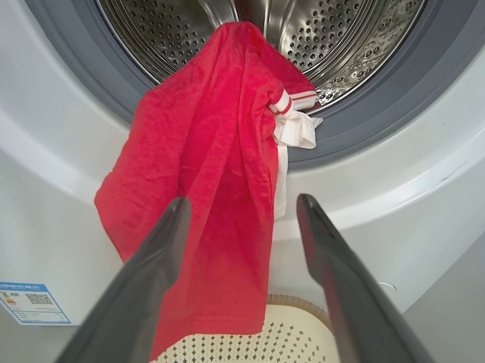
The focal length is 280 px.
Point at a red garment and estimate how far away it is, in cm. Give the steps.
Location: (198, 155)
Edges: (112, 171), (272, 206)
Apparent span = sqrt((272 - 112)**2 + (206 - 171)**2) = 164 px
True span ~ 11.4 cm
Depth = focal length * true span / apparent span = 280 * 11.4 / 164 = 19.5 cm
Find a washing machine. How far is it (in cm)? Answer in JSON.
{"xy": [447, 50], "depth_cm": 20.6}
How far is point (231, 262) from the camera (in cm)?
22.5
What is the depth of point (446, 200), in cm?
27.8
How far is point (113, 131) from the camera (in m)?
0.22
